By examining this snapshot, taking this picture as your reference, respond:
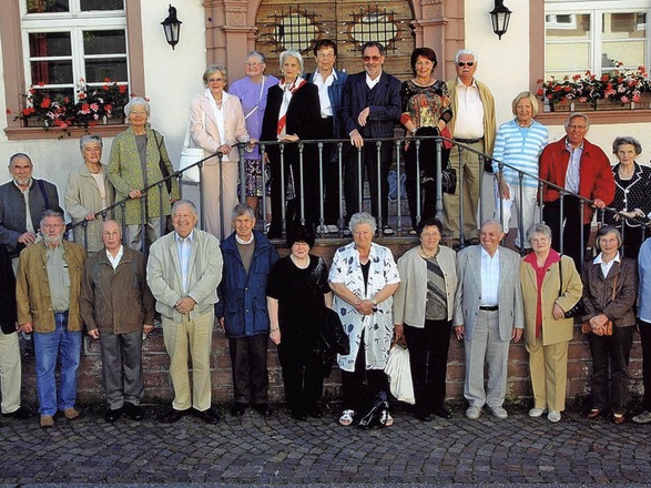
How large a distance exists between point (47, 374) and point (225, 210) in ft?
6.52

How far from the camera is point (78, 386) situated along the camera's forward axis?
6566 mm

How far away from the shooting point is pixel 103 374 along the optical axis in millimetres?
6348

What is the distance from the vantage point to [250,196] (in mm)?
7077

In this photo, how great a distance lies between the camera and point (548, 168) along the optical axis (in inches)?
265

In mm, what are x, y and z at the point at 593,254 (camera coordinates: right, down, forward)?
(2415, 95, 7376)

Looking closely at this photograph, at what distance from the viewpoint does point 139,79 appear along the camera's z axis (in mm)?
8676

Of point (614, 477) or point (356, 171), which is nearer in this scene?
point (614, 477)

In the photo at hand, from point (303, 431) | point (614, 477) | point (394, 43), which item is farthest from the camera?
point (394, 43)

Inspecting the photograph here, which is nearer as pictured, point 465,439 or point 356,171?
point 465,439

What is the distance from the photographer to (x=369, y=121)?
6637 mm

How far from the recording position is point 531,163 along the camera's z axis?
6.80m

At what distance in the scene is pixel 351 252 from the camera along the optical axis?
20.0 feet

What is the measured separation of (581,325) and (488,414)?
996 mm

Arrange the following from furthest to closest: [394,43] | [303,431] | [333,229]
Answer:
1. [394,43]
2. [333,229]
3. [303,431]

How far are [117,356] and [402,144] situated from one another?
3017 millimetres

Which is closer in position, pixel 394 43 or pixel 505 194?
pixel 505 194

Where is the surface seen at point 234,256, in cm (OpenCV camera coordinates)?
(-69, 10, 619)

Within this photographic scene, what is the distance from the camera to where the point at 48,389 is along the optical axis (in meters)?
6.15

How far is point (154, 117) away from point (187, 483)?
4.77m

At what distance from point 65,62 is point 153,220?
3.04 m

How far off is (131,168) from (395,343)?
103 inches

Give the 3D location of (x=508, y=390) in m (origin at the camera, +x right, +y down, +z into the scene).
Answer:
(1.43, 1.15, 6.42)
